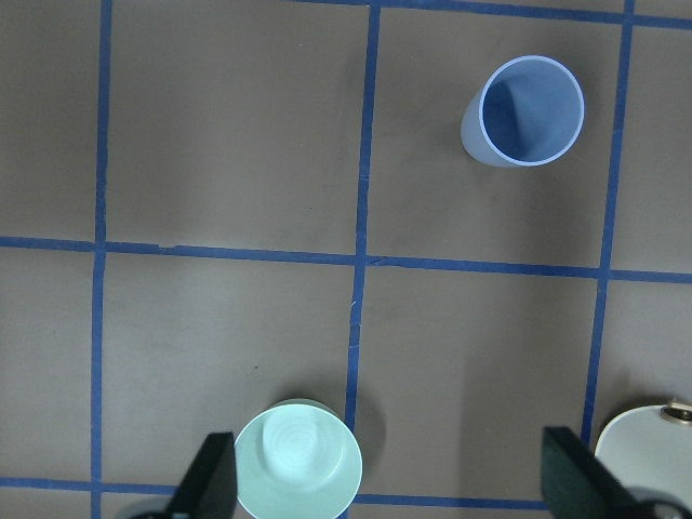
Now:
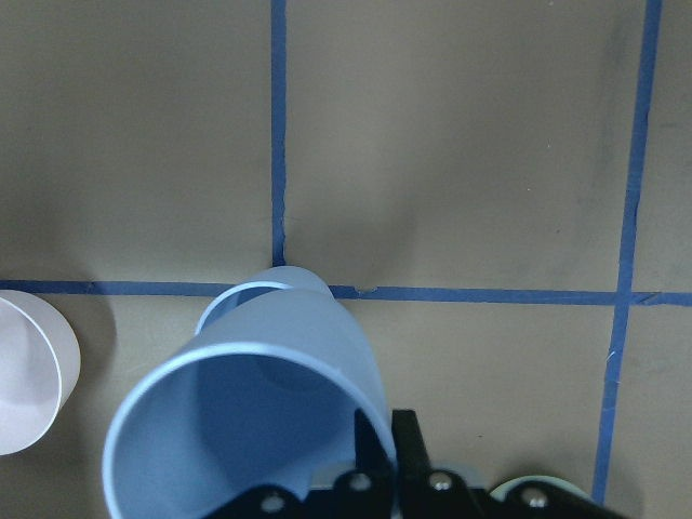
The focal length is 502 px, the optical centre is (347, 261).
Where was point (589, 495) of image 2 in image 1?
[342, 418]
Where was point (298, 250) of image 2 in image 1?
[116, 214]
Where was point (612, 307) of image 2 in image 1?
[353, 266]
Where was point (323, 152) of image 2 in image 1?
[136, 142]
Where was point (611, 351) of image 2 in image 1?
[353, 301]
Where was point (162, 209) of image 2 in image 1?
[11, 179]
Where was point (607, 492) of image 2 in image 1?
[356, 415]
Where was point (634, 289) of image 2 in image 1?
[368, 253]
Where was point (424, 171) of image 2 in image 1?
[211, 159]
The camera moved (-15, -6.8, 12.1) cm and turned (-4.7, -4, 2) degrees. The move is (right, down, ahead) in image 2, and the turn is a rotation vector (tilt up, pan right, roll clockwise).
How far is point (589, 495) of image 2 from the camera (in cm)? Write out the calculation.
Same point in image 1: (342, 418)
Lens distortion: small
Corrected for the turn = (342, 418) rotated by (4.7, 4, -2) degrees = (381, 374)
Shift in x = 381 − 589 = -208 px
Pixels from centre = 381 − 347 = 34 px
Depth = (focal length × move right − pixels from centre × move ahead) ÷ shift = (502 × (-15) − 34 × 12.1) ÷ (-208) = (-7530 − 411.4) ÷ (-208) = -7941.4 ÷ (-208) = 38.2 cm
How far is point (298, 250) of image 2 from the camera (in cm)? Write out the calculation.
Same point in image 1: (116, 214)
Lens distortion: small
Corrected for the turn = (116, 214) rotated by (4.7, 4, -2) degrees = (153, 181)
Shift in x = 153 − 298 = -145 px
Pixels from centre = 153 − 347 = -194 px
Depth = (focal length × move right − pixels from centre × move ahead) ÷ shift = (502 × (-15) − (-194) × 12.1) ÷ (-145) = (-7530 − (-2347.4)) ÷ (-145) = -5182.6 ÷ (-145) = 35.7 cm
